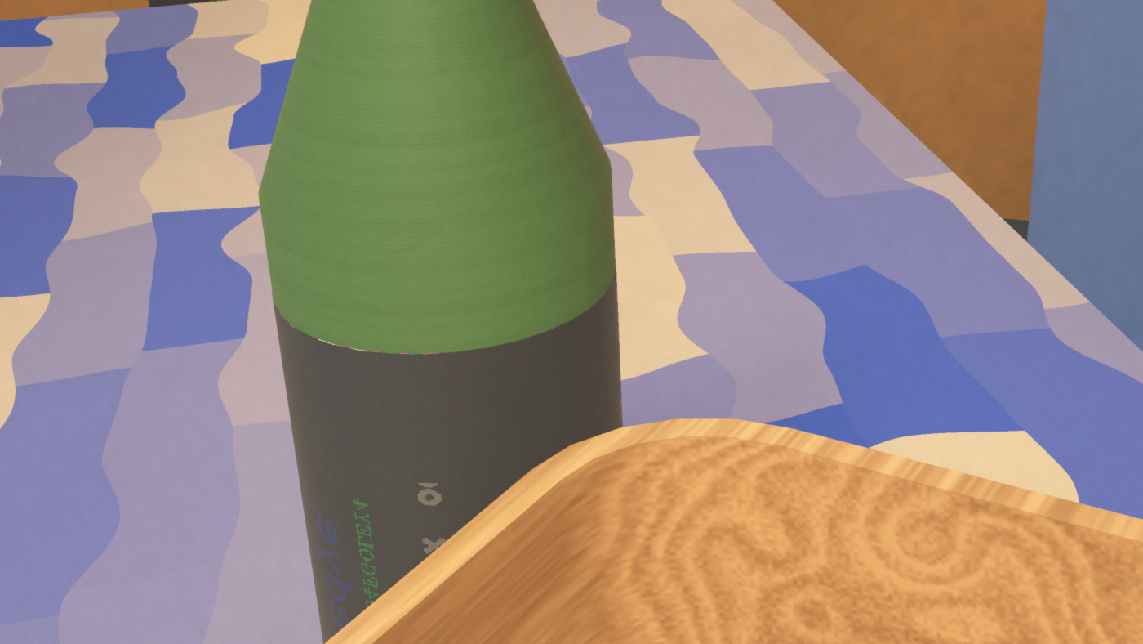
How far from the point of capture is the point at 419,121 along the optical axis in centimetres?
20.9

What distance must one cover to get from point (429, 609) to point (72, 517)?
20.6cm

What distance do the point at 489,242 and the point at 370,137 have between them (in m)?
0.02

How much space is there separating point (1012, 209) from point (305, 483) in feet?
8.86

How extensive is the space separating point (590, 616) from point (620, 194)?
31.5cm

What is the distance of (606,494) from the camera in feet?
0.67

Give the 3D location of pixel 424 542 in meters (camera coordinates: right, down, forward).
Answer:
(-0.021, 0.032, 0.232)

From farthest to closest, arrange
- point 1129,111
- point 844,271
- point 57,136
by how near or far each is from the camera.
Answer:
point 1129,111 > point 57,136 > point 844,271

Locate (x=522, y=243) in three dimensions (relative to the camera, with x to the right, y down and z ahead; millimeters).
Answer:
(-7, -10, 214)

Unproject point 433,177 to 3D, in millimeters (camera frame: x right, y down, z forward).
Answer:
(-18, -19, 210)

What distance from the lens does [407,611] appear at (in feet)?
0.57

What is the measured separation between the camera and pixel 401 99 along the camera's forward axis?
20.9cm

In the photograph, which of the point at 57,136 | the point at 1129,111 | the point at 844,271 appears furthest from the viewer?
the point at 1129,111

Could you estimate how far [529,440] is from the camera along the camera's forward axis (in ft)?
0.75

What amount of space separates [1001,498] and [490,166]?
0.253ft

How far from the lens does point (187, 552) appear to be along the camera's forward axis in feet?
1.13

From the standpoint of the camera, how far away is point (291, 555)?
13.48 inches

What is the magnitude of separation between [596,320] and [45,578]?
0.17 meters

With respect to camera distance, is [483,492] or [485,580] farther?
[483,492]

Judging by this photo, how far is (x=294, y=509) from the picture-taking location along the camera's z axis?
358 mm

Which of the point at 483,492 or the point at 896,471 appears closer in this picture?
the point at 896,471

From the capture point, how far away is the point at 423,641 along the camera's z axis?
0.18m
